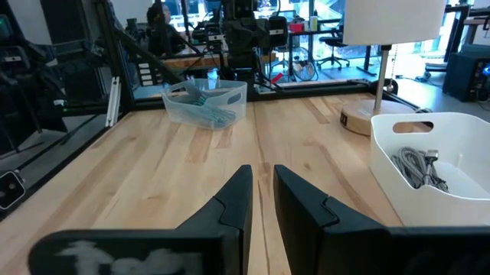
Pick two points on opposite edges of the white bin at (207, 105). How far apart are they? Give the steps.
True size: about 20.0 cm
Opposite edges: (164, 101), (246, 106)
Size in the image = sqrt((246 - 164)^2 + (106 - 101)^2) = 82 px
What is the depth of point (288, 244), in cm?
8.4
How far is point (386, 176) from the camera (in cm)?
32.4
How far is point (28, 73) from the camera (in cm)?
70.7
